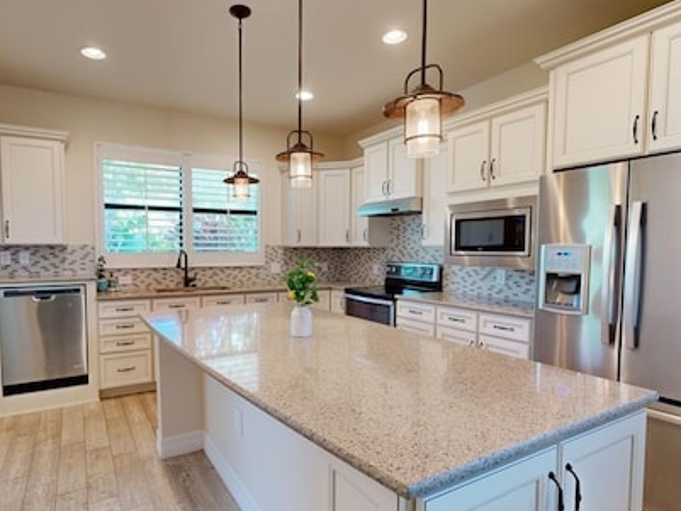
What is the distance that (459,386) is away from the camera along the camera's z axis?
141cm

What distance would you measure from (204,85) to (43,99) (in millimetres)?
1506

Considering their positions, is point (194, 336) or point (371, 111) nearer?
point (194, 336)

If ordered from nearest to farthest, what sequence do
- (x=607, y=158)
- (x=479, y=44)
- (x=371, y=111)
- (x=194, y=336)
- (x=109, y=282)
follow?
(x=194, y=336) < (x=607, y=158) < (x=479, y=44) < (x=109, y=282) < (x=371, y=111)

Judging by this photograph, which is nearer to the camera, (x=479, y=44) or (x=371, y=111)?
(x=479, y=44)

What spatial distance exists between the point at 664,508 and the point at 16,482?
3.37 metres

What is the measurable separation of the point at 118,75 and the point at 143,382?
269cm

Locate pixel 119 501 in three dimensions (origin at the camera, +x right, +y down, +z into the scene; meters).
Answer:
(-1.18, 1.31, 2.11)

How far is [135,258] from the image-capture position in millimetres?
4130

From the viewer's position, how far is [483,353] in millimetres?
1859

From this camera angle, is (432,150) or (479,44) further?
(479,44)

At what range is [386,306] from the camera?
3941 mm

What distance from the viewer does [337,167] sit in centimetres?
496

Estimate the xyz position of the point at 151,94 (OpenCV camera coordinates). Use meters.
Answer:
(-1.76, -1.49, 3.84)

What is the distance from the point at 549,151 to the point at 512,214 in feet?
1.87

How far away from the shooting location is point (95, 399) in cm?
350

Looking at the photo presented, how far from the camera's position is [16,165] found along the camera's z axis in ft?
10.8

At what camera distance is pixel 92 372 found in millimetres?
3487

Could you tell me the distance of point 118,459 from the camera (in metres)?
2.56

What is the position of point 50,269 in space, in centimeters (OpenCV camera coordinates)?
(-269, 13, 367)

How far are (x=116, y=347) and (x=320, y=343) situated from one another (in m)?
2.57

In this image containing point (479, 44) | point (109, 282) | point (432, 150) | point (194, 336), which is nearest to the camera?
point (432, 150)

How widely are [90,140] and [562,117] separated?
3840mm
